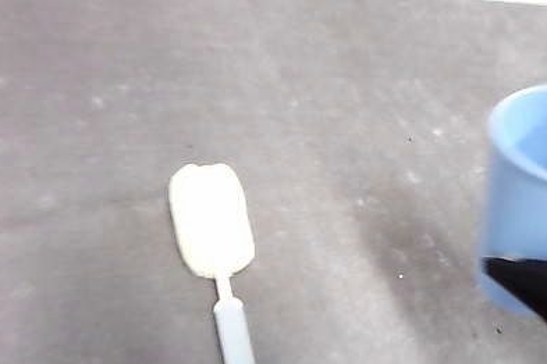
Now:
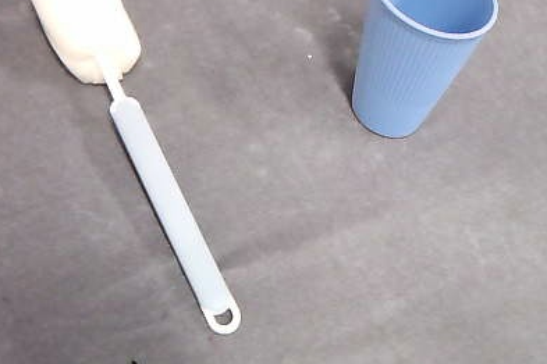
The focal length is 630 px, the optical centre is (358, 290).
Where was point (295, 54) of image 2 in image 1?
[388, 273]
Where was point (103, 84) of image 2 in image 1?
[213, 279]
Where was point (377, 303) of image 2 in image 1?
out of view
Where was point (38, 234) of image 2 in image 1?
out of view
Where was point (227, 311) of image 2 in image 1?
out of view
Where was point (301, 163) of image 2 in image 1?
out of view
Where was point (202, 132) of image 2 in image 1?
[291, 335]
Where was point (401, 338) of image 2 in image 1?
out of view
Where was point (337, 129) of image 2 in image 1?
[415, 349]
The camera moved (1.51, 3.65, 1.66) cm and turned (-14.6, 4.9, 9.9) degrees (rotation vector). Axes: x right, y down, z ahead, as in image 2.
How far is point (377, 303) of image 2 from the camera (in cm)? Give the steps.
Match in image 1: out of view, so can't triangulate
Depth by eye ≈ 40.7 cm
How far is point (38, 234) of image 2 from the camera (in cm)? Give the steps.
Match in image 1: out of view, so can't triangulate
Depth by eye ≈ 37.1 cm
